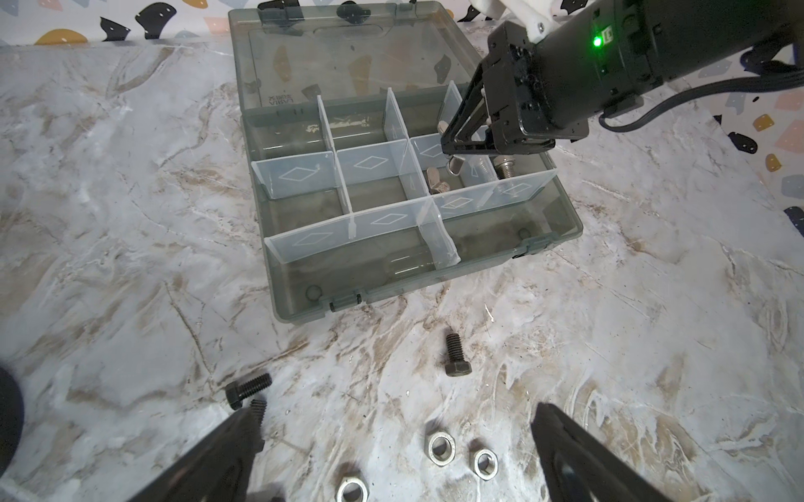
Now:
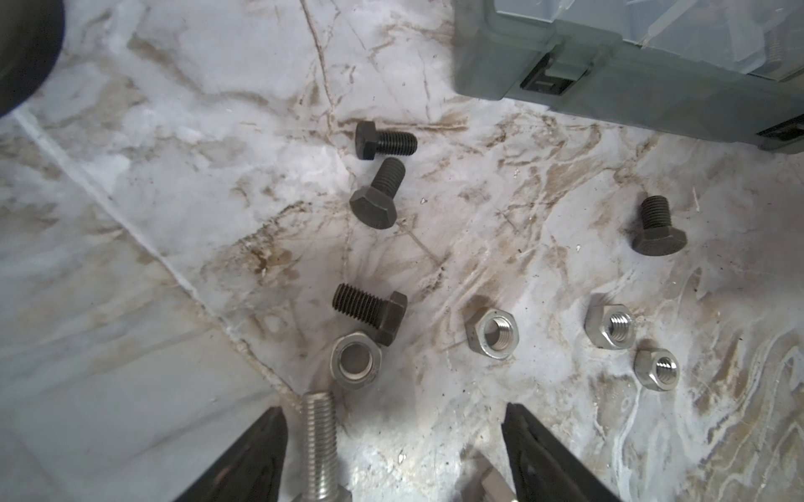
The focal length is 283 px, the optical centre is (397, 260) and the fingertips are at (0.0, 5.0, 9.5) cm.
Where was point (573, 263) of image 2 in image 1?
[406, 406]
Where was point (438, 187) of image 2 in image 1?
[296, 396]
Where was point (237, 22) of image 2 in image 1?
[136, 346]
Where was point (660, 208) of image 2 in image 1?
[453, 345]
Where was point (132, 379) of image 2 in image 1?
out of view
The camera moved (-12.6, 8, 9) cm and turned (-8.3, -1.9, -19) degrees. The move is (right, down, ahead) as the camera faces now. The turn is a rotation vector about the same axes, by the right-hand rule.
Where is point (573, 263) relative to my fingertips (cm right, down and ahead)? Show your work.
Same point in image 1: (406, 406)
Lens distortion: small
Without the rotation = (406, 406) rotated by (8.3, 1.9, 19) degrees = (376, 355)
Shift in x = 376 - 573 = -197 px
Pixels from centre = 376 - 397 = -21 px
Depth = (focal length * move right - pixels from centre * move ahead) / shift = (283 * (-12.6) - (-21) * 9) / (-197) = (-3565.8 - (-189)) / (-197) = -3376.8 / (-197) = 17.1 cm
Right of the camera = (x - centre x) * depth / focal length = (573 - 397) * 17.1 / 283 = 10.6 cm
Down from the camera = (y - centre y) * depth / focal length = (263 - 260) * 17.1 / 283 = 0.2 cm
From the fingertips = (right, down, depth) - fingertips = (10.6, 0.2, 17.1) - (0.0, 5.0, 9.5) = (10.6, -4.8, 7.6) cm
Is that point where the fingertips would close? no
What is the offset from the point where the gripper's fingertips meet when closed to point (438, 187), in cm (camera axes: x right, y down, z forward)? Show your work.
Same point in image 1: (296, 396)
Lens distortion: small
Without the rotation = (296, 396) rotated by (8.3, 1.9, 19) degrees = (281, 312)
Shift in x = 281 - 438 = -157 px
Pixels from centre = 281 - 397 = -116 px
Depth = (focal length * move right - pixels from centre * move ahead) / shift = (283 * (-12.6) - (-116) * 9) / (-157) = (-3565.8 - (-1044)) / (-157) = -2521.8 / (-157) = 16.1 cm
Right of the camera: about 2.4 cm
Down from the camera: about -3.9 cm
From the fingertips = (right, down, depth) - fingertips = (2.4, -3.9, 16.1) - (0.0, 5.0, 9.5) = (2.4, -8.9, 6.6) cm
Is that point where the fingertips would close? no
